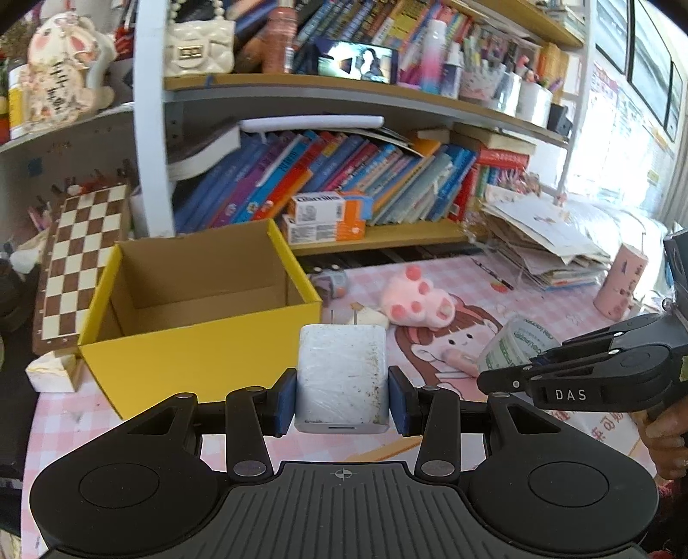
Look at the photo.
1. What's the z-distance of the spot at pixel (567,105) from the camera?
Options: 1394 mm | 597 mm | 912 mm | 391 mm
597 mm
2. For this image, determine the depth of the spot at pixel (151,126).
Options: 325 mm | 703 mm
325 mm
3. Which of the spot at pixel (427,224) or the spot at pixel (142,375) is the shorter distance from the camera?
Options: the spot at pixel (427,224) | the spot at pixel (142,375)
the spot at pixel (142,375)
4. which of the spot at pixel (155,500) and the spot at pixel (447,202) does the camera see from farther away
Options: the spot at pixel (447,202) | the spot at pixel (155,500)
the spot at pixel (447,202)
5. What's the distance to the spot at pixel (342,112) from the camera position?
Options: 148 mm | 310 mm | 651 mm
651 mm
6. Using depth, how far is the spot at pixel (151,126) from the spot at pixel (155,500)?
Options: 990 mm | 445 mm | 664 mm
445 mm
